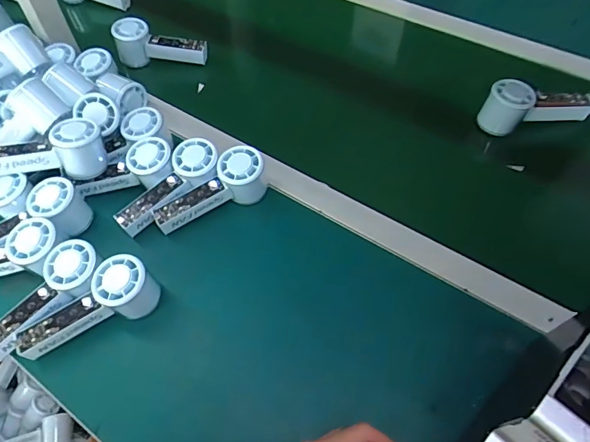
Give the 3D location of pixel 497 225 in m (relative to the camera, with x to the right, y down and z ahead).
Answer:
(0.355, 0.007, 0.785)

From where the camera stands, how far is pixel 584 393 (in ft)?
1.29

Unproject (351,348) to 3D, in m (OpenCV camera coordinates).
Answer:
(0.075, 0.172, 0.588)

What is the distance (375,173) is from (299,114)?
0.25m

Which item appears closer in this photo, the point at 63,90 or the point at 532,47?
the point at 63,90

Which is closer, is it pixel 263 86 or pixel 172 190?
pixel 172 190

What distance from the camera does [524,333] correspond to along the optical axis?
0.44 meters

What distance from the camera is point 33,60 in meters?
0.59

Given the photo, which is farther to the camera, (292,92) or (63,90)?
(292,92)

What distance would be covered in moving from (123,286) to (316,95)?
2.487ft

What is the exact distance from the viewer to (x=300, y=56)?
1.04m

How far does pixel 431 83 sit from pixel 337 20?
0.25 metres

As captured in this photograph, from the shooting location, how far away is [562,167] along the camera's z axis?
760mm

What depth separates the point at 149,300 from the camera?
47.7 cm

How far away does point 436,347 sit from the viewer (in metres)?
0.53

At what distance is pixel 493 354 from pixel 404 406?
0.12m

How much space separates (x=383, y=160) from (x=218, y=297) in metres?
0.55

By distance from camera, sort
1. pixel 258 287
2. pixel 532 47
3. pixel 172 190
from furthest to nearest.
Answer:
1. pixel 532 47
2. pixel 258 287
3. pixel 172 190

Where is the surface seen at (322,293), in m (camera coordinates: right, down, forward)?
(0.037, 0.103, 0.613)

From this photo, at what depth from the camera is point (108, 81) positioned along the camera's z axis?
632 millimetres

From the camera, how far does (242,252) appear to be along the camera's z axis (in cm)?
60.1

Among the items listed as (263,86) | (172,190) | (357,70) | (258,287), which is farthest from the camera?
(263,86)

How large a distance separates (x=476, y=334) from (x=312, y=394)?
22.0cm
